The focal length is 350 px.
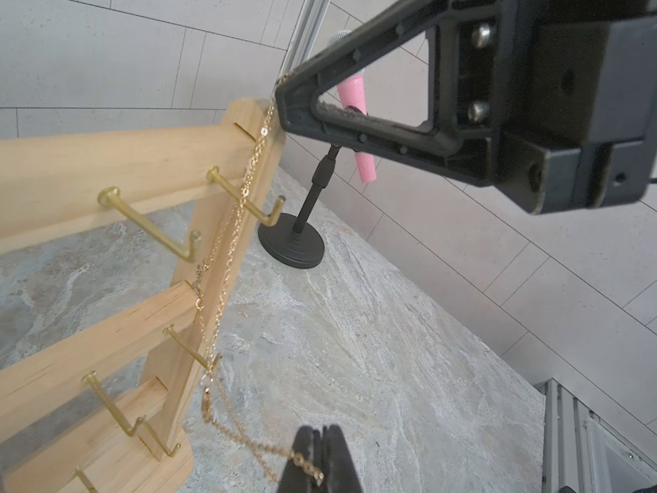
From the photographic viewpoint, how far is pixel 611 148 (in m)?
0.096

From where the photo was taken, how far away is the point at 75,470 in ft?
0.643

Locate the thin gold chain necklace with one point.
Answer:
[265,128]

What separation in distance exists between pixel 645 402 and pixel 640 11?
713 millimetres

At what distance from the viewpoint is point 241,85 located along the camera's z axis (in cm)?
63.9

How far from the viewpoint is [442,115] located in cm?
13.3

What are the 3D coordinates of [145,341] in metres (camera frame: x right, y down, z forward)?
(-0.089, 0.043, 0.173)

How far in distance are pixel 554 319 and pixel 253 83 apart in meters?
0.660

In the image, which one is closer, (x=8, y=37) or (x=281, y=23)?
(x=8, y=37)

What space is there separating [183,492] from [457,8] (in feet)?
1.116

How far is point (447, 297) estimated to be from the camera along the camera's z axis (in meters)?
0.694

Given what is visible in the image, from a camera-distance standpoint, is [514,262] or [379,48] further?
[514,262]

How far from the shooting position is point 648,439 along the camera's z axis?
1.936 feet

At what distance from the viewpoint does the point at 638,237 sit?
1.698ft

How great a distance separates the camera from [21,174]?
0.082 m

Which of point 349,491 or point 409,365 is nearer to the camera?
point 349,491

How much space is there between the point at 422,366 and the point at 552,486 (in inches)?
7.84

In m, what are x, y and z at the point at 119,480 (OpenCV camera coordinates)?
(-0.148, 0.154, 0.253)
